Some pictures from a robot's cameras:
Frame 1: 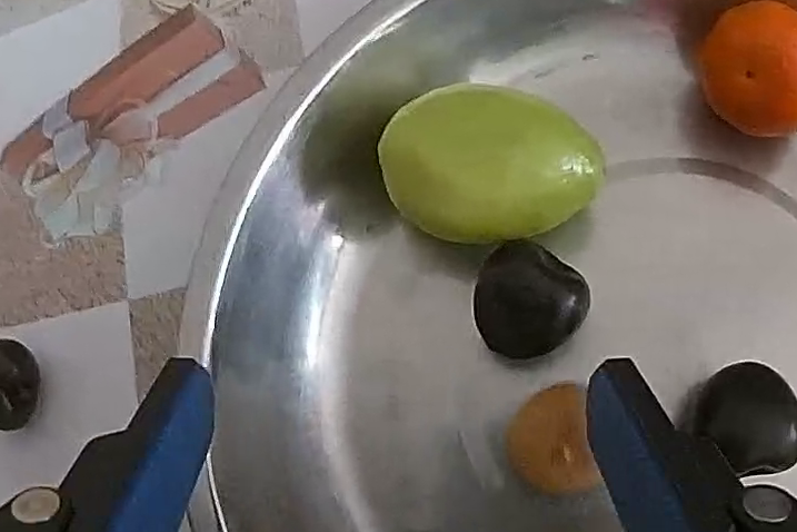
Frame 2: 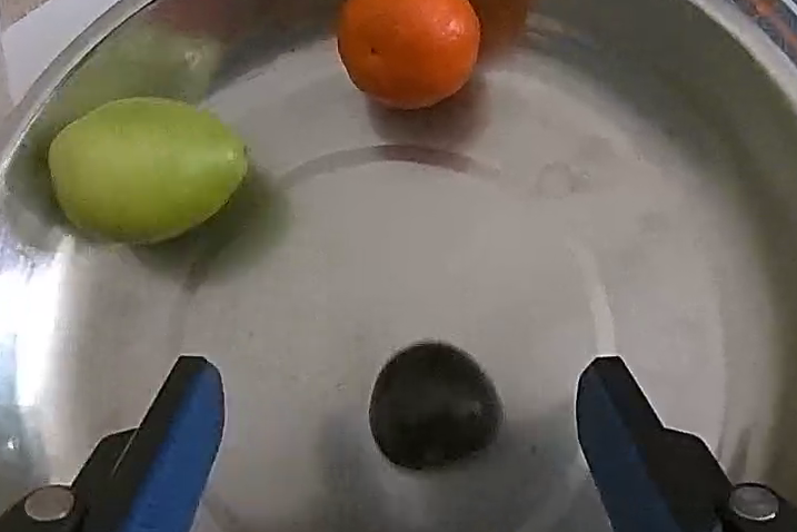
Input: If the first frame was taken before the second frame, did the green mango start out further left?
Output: no
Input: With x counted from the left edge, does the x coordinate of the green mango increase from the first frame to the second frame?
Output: no
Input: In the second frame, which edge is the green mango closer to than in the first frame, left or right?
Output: left
